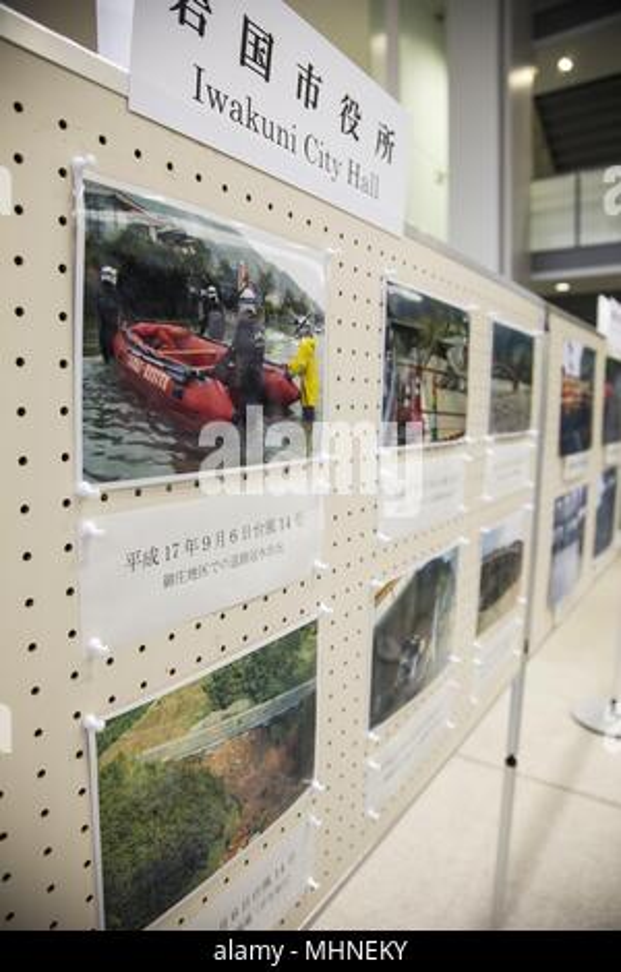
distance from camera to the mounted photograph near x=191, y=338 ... 79.9 centimetres.
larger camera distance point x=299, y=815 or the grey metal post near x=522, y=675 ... The grey metal post near x=522, y=675.
